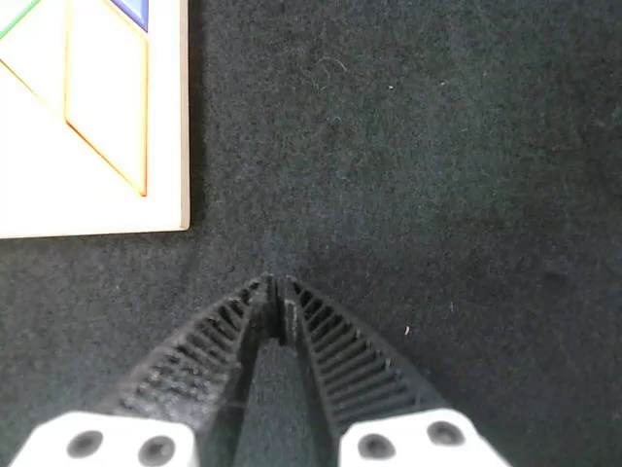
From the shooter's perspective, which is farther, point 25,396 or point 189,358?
point 25,396

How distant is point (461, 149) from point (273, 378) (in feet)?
0.32

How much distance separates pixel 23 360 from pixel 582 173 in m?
0.19

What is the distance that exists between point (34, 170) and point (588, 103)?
0.601 feet

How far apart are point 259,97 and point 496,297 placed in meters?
0.10

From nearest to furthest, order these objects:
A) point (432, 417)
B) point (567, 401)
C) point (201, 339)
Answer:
1. point (432, 417)
2. point (201, 339)
3. point (567, 401)

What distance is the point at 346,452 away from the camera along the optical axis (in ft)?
0.24

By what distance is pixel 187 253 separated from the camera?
5.75 inches

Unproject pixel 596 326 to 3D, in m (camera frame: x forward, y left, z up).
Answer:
(0.138, -0.090, -0.031)

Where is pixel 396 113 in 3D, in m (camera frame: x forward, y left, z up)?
(0.147, -0.030, 0.038)

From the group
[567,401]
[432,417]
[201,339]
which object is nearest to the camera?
[432,417]

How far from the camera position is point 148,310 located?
0.14m

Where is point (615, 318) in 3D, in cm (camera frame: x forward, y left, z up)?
(13.8, -9.7, -2.9)

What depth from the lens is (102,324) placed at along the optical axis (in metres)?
0.14

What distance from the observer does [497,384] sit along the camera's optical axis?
0.14 m

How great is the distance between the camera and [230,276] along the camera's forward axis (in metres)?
0.14

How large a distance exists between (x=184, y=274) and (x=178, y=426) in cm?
7.4

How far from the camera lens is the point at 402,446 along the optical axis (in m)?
0.07

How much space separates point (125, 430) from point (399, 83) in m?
0.13

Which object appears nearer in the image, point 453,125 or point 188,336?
point 188,336

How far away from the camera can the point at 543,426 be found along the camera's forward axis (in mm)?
135

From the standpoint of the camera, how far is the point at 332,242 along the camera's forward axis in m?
0.14

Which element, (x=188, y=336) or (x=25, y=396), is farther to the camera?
(x=25, y=396)
